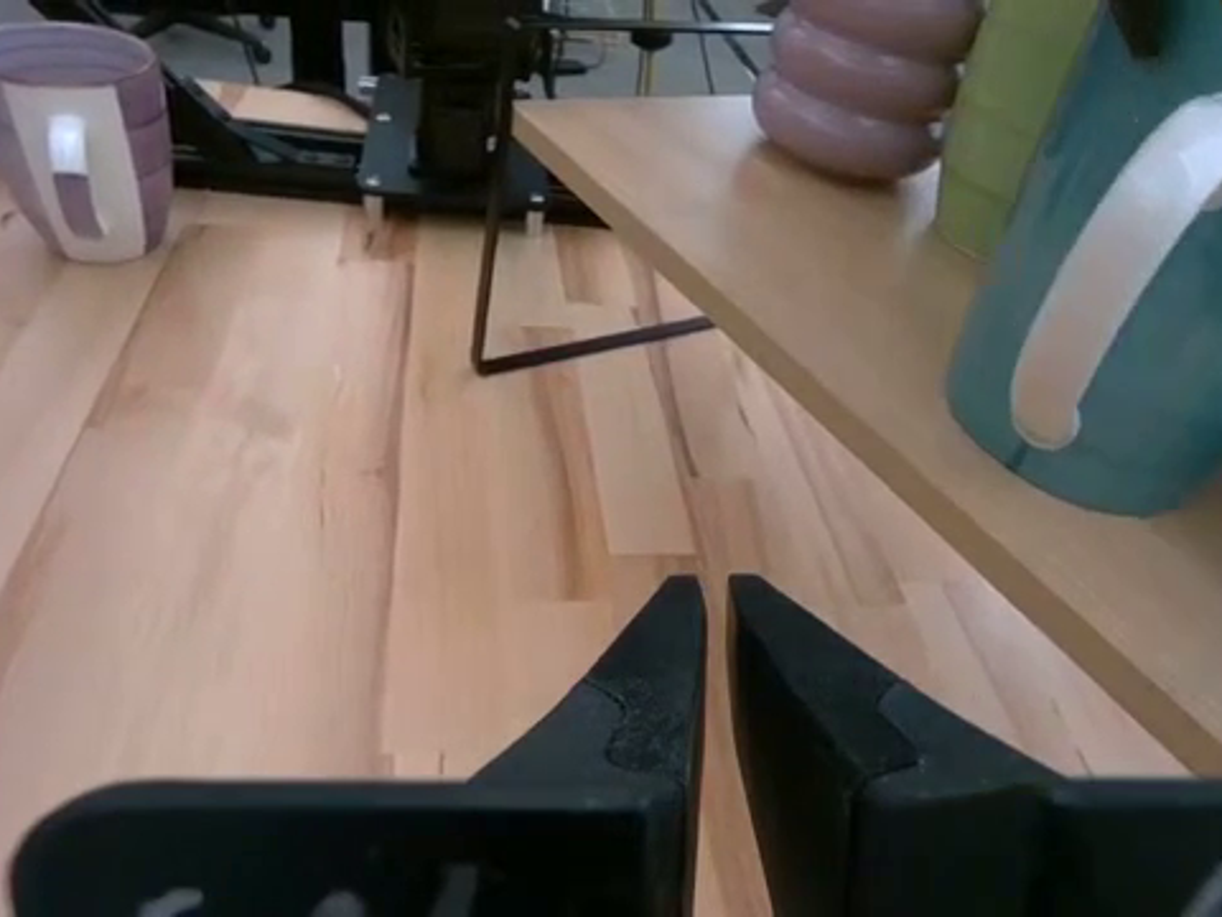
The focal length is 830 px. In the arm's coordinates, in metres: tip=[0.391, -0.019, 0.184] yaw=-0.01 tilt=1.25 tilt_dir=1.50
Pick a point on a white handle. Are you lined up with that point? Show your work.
White handle: pixel (1195, 166)
Spot straight below the gripper: below the image
Error right in the image: about 0.080 m
Error up in the image: about 0.074 m
Image right, in the arm's axes = (cos(yaw), sin(yaw)) = (cos(-0.01), sin(-0.01)) = (1.000, -0.010)
Image up, in the arm's axes = (-sin(yaw), cos(yaw)) = (0.010, 1.000)
Move = error right * image right + error up * image up = 0.080 * (1.000, -0.010) + 0.074 * (0.010, 1.000) = (0.081, 0.073) m
New position = tip + move = (0.391, -0.019) + (0.081, 0.073) = (0.472, 0.054) m
Distance to move = sqrt(0.081^2 + 0.073^2) = 0.109 m
Lined up (within 0.02 m)? 0.109 >= 0.02, so no
